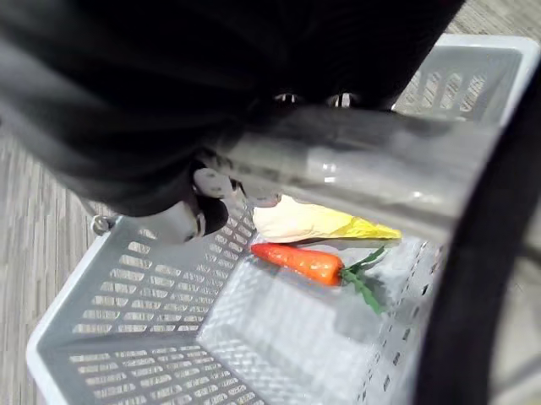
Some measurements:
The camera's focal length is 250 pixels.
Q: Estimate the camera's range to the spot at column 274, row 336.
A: 336 millimeters
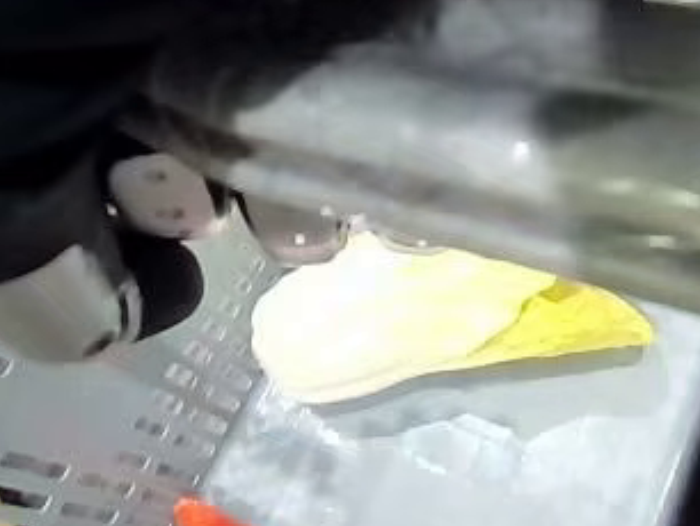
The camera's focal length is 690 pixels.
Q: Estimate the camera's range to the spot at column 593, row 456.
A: 295 millimeters
